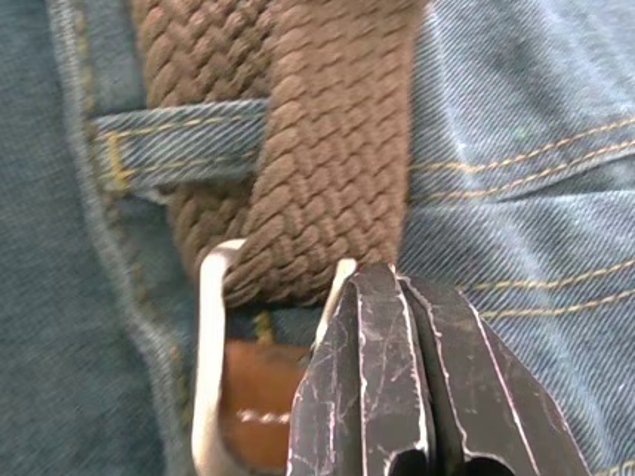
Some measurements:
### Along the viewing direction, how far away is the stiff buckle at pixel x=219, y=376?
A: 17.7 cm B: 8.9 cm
B: 8.9 cm

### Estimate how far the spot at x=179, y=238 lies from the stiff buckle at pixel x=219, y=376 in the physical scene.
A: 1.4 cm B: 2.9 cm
B: 2.9 cm

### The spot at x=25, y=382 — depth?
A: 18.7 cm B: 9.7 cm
B: 9.7 cm

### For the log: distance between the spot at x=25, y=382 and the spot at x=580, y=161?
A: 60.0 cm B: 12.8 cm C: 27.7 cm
B: 12.8 cm

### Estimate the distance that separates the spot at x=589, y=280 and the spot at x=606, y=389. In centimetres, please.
2.4 cm

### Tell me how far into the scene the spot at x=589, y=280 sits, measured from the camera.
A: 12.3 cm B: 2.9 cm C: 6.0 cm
A: 12.3 cm

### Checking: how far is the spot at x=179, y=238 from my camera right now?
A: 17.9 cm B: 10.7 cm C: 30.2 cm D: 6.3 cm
B: 10.7 cm

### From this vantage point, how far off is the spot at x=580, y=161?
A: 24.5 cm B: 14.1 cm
B: 14.1 cm

